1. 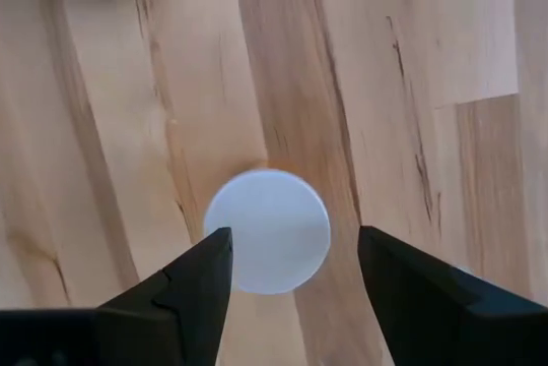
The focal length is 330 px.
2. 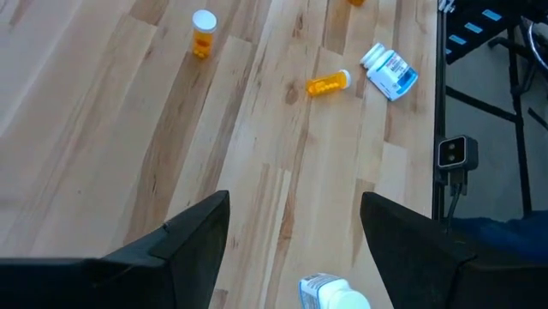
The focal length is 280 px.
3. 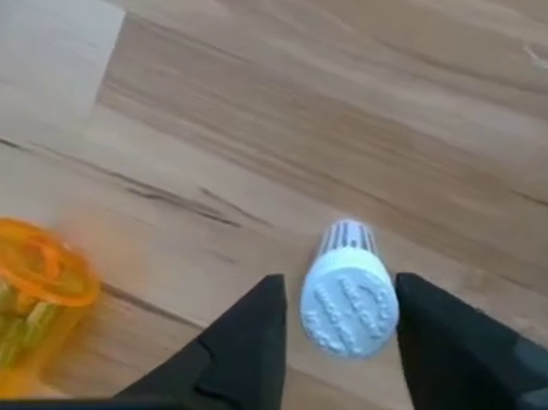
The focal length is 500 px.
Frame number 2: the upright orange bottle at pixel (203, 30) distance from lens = 31.4 cm
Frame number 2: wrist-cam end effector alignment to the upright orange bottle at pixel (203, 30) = 9.4 cm to the left and 8.3 cm up
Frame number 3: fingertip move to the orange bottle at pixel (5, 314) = 10.3 cm to the left, 3.0 cm down and 3.9 cm forward
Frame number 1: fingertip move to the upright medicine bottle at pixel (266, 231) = 1.1 cm to the left, 0.1 cm up and 0.5 cm forward
